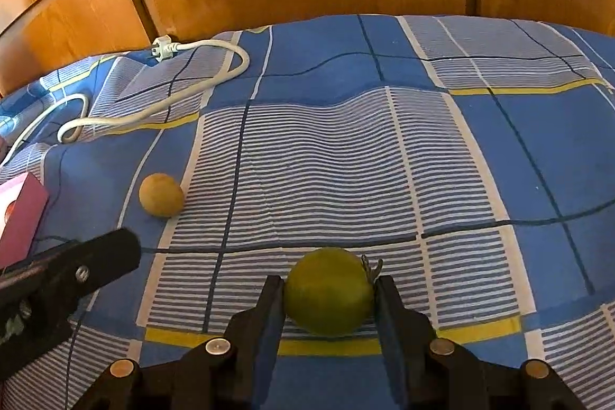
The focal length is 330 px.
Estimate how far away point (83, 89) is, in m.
0.32
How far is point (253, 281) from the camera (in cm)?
13.6
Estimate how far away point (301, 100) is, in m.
0.21
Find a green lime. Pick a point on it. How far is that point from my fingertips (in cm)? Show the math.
Where the fingertips would meet: pixel (330, 287), depth ≈ 12.9 cm
Green lime: pixel (328, 292), depth ≈ 10.4 cm
Forward = object depth - fingertip depth = 10.4 - 12.9 = -2.5 cm
Right of the fingertips ≈ -0.1 cm
Down from the fingertips ≈ -0.5 cm
Straight-line distance = √(forward² + right² + down²) = √((-2.5)² + (-0.1)² + (-0.5)²) = 2.6 cm
